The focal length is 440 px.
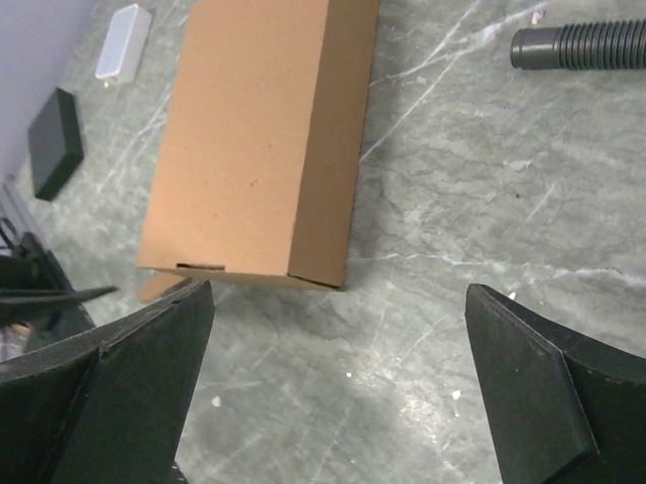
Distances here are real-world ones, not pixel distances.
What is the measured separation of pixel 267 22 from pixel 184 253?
0.195 m

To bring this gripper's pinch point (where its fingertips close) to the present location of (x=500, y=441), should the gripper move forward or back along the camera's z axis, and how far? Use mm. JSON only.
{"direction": "back", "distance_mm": 38}

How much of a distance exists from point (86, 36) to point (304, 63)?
631 mm

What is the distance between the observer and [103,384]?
3.47 inches

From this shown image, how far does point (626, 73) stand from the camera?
0.783ft

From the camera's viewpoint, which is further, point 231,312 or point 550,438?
point 231,312

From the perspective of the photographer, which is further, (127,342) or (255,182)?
(255,182)

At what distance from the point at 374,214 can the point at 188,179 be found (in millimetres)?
160

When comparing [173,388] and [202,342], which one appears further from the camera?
[202,342]

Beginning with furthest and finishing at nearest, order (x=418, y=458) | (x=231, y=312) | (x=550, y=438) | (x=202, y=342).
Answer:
(x=231, y=312), (x=418, y=458), (x=202, y=342), (x=550, y=438)

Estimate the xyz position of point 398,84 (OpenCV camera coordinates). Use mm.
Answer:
(59, -124, 339)

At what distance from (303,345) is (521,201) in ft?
0.624

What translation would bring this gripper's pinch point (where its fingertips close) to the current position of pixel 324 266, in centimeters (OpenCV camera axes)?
(-0.4, -0.1, 16.1)

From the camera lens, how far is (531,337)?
9.1 cm

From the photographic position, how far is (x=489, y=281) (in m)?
0.264

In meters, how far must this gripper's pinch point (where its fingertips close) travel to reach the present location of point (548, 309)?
0.154

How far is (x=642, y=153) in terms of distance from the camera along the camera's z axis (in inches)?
8.90

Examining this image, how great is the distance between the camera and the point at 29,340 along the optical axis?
615 millimetres

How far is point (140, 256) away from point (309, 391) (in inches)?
7.37

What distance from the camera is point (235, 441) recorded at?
0.364 metres

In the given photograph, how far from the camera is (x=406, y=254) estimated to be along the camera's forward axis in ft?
0.994

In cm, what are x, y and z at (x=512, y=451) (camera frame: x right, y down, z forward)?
(4.6, 5.1, 10.4)

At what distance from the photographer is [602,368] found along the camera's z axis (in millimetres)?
70

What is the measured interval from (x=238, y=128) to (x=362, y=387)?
0.215 metres

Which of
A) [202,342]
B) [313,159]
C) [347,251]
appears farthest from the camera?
[347,251]

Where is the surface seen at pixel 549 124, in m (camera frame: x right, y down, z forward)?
(0.141, -0.073, 0.260)

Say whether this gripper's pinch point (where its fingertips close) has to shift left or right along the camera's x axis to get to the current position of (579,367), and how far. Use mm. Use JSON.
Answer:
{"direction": "right", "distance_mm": 39}
